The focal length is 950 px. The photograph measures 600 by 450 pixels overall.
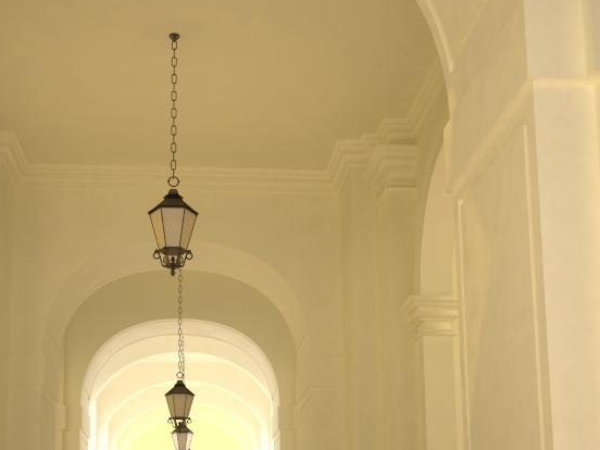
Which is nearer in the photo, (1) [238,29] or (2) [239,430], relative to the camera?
(1) [238,29]

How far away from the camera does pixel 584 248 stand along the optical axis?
14.9 feet

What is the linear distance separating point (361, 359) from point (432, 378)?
135 centimetres

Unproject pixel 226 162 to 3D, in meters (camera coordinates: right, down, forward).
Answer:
(-1.00, -0.83, 13.27)

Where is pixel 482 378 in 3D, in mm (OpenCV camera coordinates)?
(1020, 854, 5296)

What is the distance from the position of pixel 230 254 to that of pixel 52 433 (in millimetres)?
3616

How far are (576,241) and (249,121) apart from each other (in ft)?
26.0

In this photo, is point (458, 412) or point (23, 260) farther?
point (23, 260)

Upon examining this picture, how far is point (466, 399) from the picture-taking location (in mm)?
5564

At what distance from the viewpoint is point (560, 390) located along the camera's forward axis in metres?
4.30

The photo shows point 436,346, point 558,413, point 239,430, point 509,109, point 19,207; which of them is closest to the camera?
point 558,413

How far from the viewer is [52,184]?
43.4 ft

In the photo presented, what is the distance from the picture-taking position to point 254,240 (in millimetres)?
13350

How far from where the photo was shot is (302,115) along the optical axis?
39.4 feet

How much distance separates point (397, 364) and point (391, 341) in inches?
14.4

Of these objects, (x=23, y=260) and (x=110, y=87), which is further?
(x=23, y=260)

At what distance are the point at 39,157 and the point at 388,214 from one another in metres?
4.73

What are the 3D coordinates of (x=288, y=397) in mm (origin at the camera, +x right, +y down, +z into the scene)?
(-203, 3120, 17171)

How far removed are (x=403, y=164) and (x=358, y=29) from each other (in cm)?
220

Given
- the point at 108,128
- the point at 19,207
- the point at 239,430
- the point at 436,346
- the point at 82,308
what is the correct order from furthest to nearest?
the point at 239,430 > the point at 82,308 > the point at 19,207 > the point at 108,128 > the point at 436,346

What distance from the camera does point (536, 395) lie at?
446 cm

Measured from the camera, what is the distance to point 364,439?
11582 millimetres

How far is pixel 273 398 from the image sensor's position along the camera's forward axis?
18.4 metres
